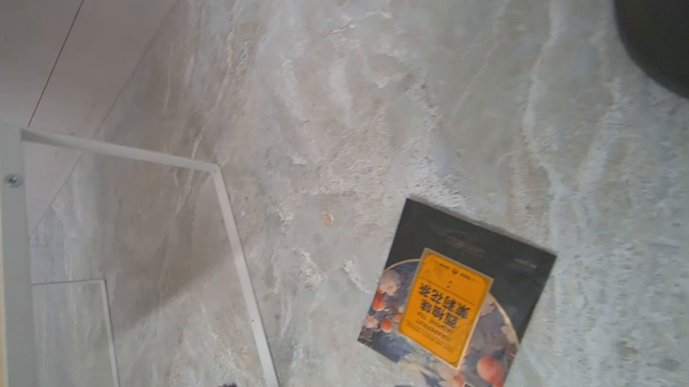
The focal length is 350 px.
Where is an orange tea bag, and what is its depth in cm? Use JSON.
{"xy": [453, 308], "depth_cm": 19.2}
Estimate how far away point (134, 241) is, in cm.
44.3
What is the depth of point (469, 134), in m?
0.192
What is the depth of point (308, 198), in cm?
26.4
